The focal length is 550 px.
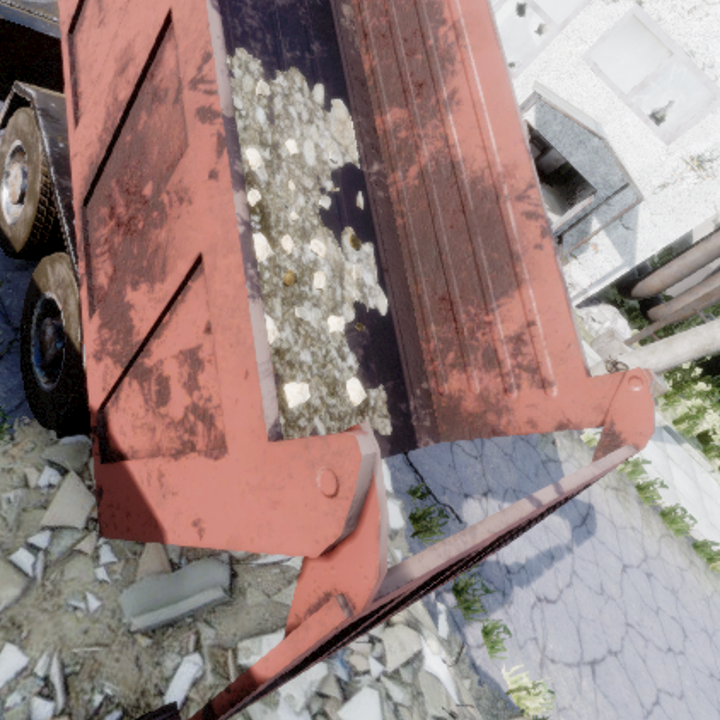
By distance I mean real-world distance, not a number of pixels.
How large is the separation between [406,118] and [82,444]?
4.05 meters

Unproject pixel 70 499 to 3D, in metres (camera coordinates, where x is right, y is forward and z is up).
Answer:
(-2.14, 4.01, -1.00)

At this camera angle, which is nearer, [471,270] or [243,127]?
[243,127]

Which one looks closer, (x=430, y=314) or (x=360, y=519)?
(x=360, y=519)

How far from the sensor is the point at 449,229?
4.82 meters

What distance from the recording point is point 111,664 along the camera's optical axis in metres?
3.52

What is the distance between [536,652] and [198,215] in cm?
643

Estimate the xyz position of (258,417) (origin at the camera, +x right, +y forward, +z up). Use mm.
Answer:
(-362, 1920, -188)

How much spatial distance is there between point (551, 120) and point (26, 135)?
1131 cm

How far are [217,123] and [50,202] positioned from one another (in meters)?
2.73

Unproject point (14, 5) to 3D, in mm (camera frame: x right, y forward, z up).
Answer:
(-2952, 4108, 3021)

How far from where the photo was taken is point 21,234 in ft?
13.6

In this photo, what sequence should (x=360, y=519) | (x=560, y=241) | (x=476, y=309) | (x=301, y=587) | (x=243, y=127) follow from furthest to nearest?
(x=560, y=241) → (x=476, y=309) → (x=243, y=127) → (x=301, y=587) → (x=360, y=519)

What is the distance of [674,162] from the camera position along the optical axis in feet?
39.3

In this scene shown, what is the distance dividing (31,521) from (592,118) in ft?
41.5

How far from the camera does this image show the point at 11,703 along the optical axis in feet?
10.8

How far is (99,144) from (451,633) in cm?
553

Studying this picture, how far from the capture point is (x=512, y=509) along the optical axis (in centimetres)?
264

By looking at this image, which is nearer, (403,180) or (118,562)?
(118,562)

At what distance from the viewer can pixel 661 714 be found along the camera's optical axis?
760 centimetres

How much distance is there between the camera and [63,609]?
141 inches

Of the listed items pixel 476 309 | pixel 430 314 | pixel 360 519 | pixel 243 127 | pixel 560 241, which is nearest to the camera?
pixel 360 519

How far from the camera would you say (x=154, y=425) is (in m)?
2.47
